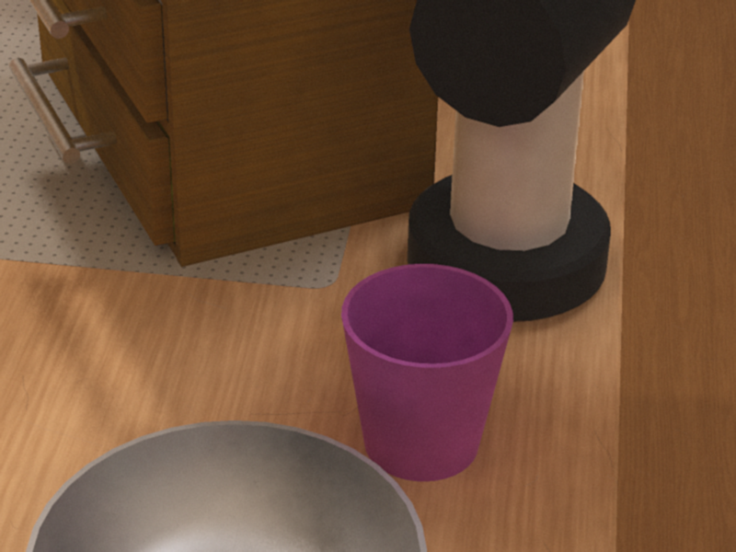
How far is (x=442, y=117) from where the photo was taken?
1207mm

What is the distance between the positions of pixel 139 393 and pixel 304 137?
185 millimetres

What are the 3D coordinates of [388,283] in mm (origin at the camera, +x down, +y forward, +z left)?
(4, 921, -11)

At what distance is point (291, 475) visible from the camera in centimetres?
87.9

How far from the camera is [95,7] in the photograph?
3.402 ft

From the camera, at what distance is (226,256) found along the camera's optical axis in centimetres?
107.2

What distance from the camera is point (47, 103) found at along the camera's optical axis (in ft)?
3.647

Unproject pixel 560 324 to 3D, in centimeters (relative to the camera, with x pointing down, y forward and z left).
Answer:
(2.7, 102.4, -10.9)

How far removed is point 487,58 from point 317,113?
5.47 inches

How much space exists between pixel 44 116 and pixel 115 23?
10.4 centimetres

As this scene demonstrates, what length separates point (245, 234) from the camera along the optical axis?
106.8 cm

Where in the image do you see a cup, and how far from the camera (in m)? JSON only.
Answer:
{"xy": [424, 399], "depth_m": 0.872}

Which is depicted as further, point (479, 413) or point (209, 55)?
point (209, 55)

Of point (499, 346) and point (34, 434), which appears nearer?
point (499, 346)

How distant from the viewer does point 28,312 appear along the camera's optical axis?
3.362 feet

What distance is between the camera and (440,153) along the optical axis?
3.839 feet

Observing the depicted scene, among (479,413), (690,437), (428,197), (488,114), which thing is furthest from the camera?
(690,437)

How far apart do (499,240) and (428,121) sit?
10.2 cm
